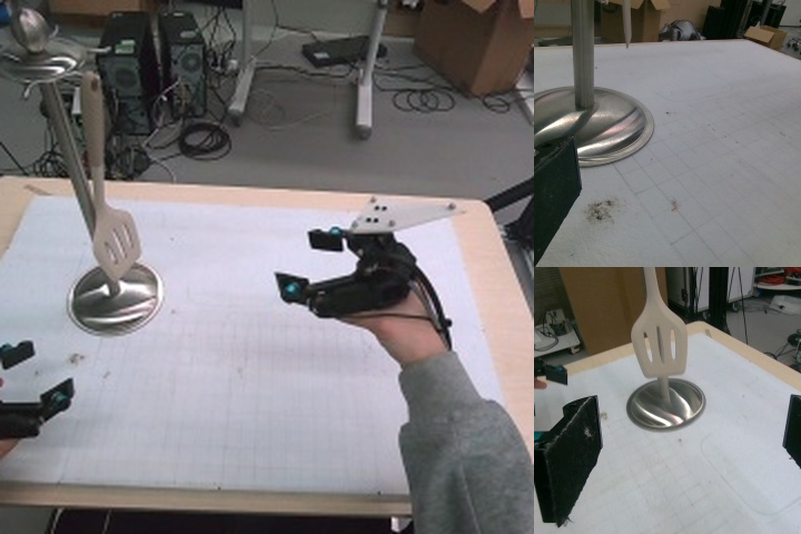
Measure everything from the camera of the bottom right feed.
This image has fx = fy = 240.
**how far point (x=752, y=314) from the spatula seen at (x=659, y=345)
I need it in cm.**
234.6 cm

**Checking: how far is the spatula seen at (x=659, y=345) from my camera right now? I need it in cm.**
37.8 cm

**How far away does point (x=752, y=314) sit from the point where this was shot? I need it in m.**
2.414 m

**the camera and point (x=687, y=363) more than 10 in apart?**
yes

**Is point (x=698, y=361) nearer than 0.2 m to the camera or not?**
no

